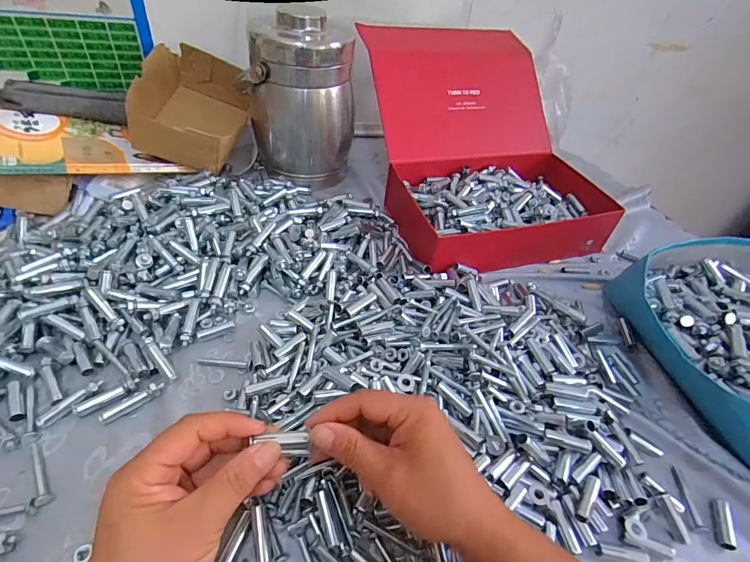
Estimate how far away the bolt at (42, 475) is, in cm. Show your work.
Opposite edges: (37, 442), (39, 507)
True size ≈ 5.4 cm
Apparent size = sqrt((39 - 37)^2 + (507 - 442)^2) = 65 px
Focal length ≈ 390 px
Distance from the camera = focal length * true size / apparent size = 390 * 5.4 / 65 = 32.4 cm
